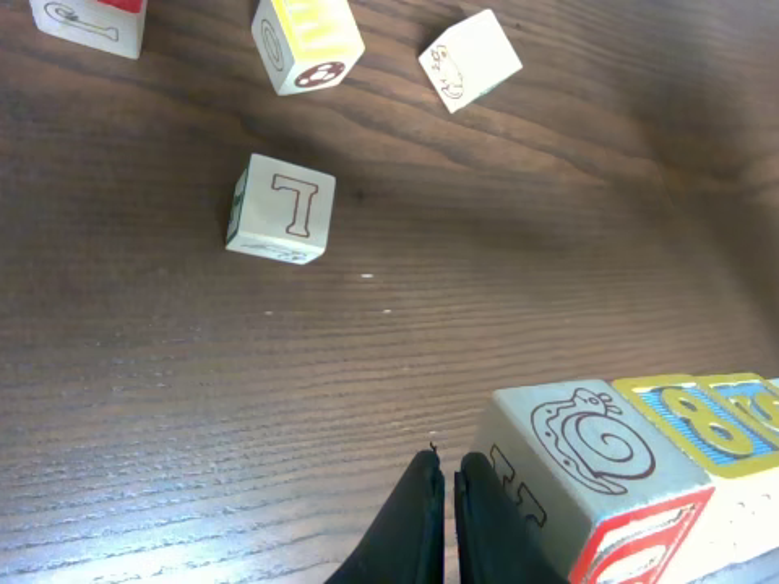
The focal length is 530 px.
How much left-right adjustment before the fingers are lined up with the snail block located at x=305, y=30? Maybe 0.052 m left.
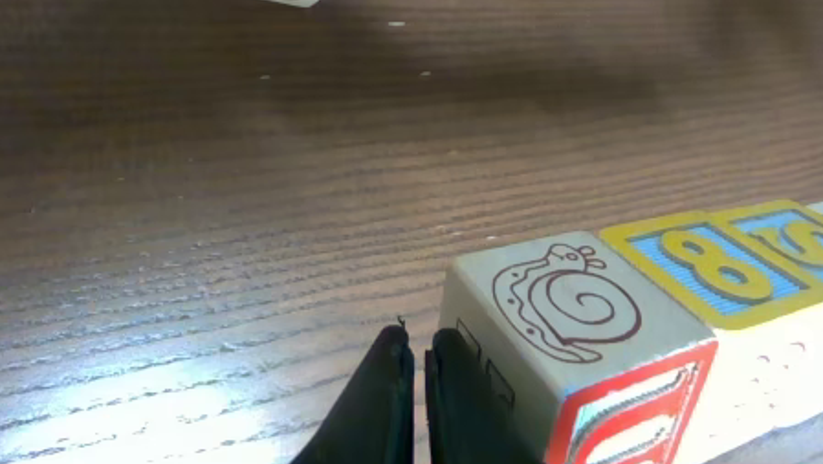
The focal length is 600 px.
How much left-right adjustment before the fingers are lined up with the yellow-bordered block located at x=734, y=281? Maybe 0.052 m right.
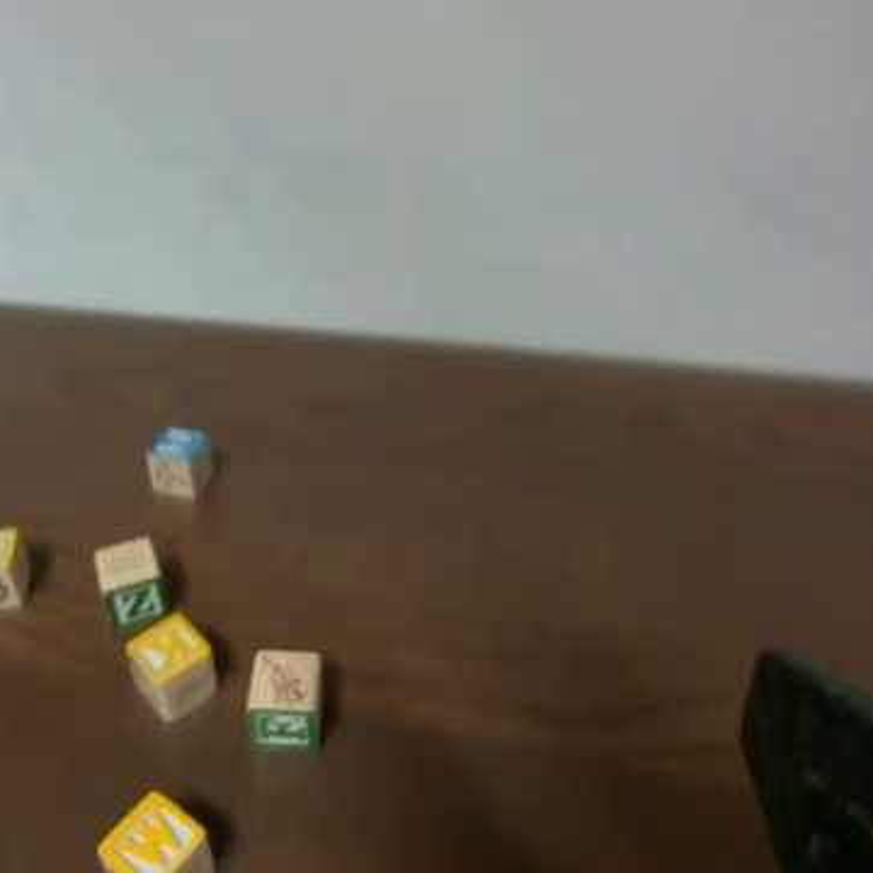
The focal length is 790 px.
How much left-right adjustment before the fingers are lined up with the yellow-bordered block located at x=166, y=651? Maybe 0.081 m left.
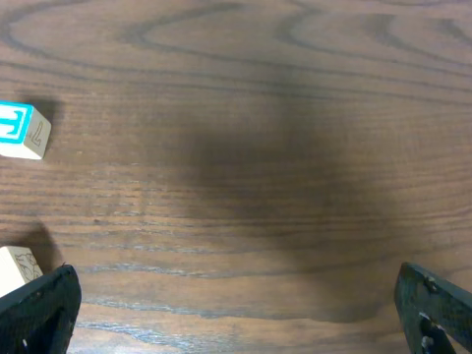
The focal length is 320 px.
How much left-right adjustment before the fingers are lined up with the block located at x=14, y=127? Maybe 0.146 m left.
